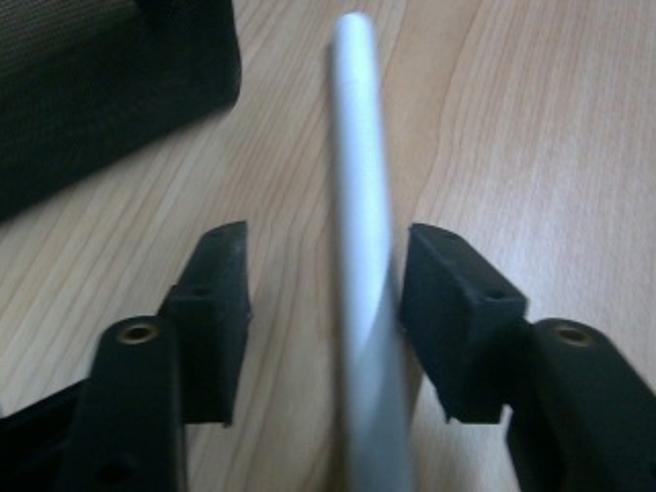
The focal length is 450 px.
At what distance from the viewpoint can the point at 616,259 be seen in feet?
0.393

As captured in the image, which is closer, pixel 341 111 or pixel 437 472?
pixel 437 472

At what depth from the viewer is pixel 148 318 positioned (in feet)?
0.226

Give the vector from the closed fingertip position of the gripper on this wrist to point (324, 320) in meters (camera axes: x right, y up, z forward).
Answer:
(0.000, -0.011, -0.004)

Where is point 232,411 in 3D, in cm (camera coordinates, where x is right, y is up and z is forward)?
(-1.7, -2.9, 7.6)

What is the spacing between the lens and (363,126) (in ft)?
0.412

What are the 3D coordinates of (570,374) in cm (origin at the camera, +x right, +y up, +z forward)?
(3.1, -1.6, 5.9)

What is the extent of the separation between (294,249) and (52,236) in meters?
0.066

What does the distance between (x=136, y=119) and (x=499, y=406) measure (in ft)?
0.352

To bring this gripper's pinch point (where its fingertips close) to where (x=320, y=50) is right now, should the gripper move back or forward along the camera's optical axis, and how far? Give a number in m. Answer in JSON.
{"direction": "forward", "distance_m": 0.029}

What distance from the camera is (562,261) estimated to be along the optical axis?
0.391 ft

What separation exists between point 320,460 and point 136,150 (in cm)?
9.7

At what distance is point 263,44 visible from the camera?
0.469ft

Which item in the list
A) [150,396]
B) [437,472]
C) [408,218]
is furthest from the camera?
[408,218]

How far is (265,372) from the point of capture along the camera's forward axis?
0.105m

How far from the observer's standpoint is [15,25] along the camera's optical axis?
0.139 m

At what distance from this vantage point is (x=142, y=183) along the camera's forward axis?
122 mm

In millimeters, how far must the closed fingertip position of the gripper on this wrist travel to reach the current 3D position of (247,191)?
33

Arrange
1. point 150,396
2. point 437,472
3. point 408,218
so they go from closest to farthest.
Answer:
1. point 150,396
2. point 437,472
3. point 408,218

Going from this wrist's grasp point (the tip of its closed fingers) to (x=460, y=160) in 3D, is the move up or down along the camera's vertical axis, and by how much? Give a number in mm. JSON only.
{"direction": "up", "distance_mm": 32}

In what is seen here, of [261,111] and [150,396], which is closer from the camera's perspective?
[150,396]

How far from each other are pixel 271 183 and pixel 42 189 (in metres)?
0.063

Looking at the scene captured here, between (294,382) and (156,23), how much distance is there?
8.9 cm

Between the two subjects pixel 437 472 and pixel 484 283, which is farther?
pixel 437 472

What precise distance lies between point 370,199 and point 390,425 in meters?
0.048

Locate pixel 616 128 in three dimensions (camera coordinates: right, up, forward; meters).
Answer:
(0.082, 0.034, 0.135)

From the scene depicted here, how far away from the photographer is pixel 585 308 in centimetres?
11.5
